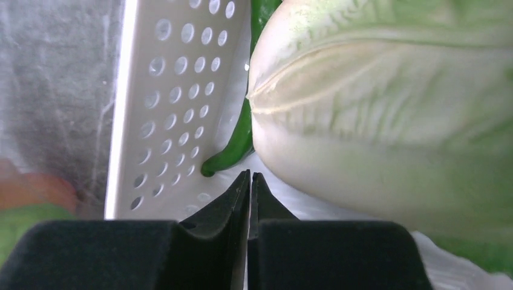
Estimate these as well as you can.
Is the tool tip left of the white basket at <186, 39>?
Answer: no
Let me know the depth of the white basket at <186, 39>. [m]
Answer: 0.117 m
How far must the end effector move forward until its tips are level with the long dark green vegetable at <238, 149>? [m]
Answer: 0.027 m
